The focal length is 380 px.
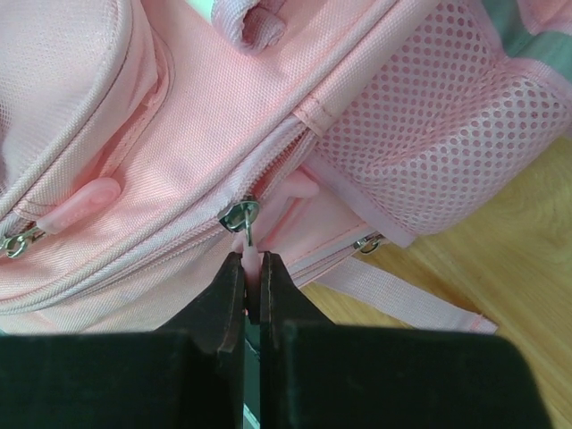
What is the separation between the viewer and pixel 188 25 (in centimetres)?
12.4

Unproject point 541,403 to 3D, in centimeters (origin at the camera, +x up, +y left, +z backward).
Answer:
(-1.6, -2.1, -3.3)

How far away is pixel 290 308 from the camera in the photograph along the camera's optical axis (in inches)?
3.44

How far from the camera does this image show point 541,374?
0.815 ft

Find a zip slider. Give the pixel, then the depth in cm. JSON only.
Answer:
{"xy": [239, 214], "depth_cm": 11.5}

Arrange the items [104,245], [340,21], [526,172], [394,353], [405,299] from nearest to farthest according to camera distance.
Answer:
[394,353], [340,21], [104,245], [526,172], [405,299]

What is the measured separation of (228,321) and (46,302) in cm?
9.6

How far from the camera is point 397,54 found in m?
0.121

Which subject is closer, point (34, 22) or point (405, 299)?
point (34, 22)

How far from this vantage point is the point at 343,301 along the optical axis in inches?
11.33

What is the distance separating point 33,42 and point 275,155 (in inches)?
4.49

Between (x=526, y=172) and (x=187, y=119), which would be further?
(x=526, y=172)

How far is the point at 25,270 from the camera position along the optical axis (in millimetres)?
140

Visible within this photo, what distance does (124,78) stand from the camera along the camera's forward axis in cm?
11.9

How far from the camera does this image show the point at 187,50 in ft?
0.406

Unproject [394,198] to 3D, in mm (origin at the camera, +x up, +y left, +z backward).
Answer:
(6, -40, -145)

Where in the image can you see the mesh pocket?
[433,134]

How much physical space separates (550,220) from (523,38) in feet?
0.435

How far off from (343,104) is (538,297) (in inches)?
7.87
